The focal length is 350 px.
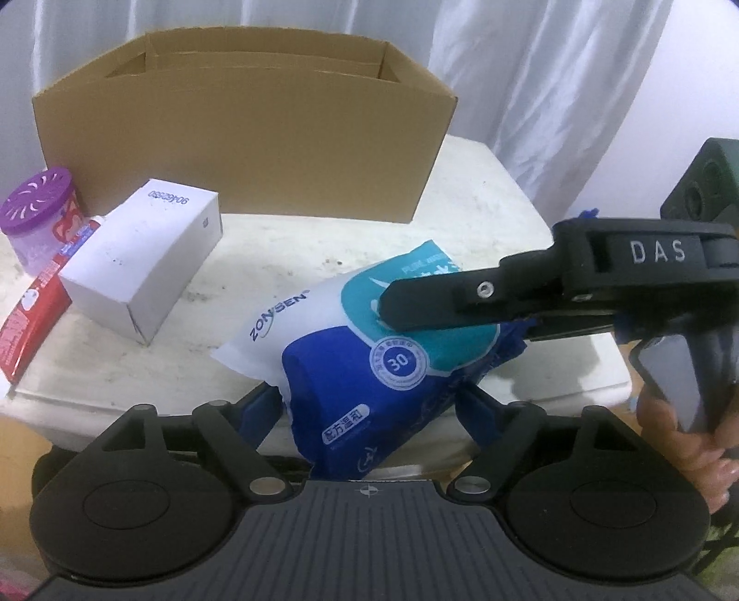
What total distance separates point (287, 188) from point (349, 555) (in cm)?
26.9

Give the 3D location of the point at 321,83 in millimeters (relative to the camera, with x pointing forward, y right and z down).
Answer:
(200, -31, -151)

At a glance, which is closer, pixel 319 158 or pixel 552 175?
pixel 319 158

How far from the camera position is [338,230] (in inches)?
11.34

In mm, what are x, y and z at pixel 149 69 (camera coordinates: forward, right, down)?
(277, -258, -280)

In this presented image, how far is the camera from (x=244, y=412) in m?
0.104

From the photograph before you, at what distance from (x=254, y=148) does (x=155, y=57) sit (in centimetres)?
25.9

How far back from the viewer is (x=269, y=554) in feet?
0.139

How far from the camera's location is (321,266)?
258 mm

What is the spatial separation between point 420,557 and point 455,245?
28.9cm

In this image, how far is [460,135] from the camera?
0.591 metres

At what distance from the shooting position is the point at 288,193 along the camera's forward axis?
0.273 metres

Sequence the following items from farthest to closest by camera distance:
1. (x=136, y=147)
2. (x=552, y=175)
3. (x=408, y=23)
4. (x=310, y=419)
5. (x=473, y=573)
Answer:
(x=552, y=175) > (x=408, y=23) > (x=136, y=147) > (x=310, y=419) > (x=473, y=573)

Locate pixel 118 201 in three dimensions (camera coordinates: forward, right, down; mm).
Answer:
(242, -224, -94)

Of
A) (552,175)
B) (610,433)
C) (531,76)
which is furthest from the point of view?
(552,175)

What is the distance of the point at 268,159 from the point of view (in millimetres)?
243

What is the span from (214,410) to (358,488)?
54 millimetres

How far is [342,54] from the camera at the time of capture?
13.68 inches

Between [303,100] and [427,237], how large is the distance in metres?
0.160

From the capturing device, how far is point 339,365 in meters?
0.122

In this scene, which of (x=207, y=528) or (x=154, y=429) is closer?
(x=207, y=528)

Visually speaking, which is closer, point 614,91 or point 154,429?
point 154,429

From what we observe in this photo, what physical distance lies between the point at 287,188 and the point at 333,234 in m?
0.055
